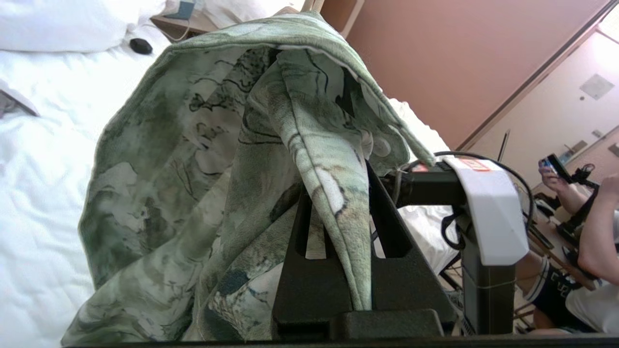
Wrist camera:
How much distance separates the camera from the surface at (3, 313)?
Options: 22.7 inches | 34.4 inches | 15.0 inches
15.0 inches
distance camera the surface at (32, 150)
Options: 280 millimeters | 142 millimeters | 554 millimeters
554 millimeters
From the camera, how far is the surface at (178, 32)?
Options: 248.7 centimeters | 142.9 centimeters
142.9 centimeters
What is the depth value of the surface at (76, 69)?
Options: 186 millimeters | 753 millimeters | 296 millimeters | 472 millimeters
753 millimeters
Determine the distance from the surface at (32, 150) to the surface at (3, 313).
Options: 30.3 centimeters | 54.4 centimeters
30.3 centimeters
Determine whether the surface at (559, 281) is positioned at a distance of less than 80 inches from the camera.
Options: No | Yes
Yes
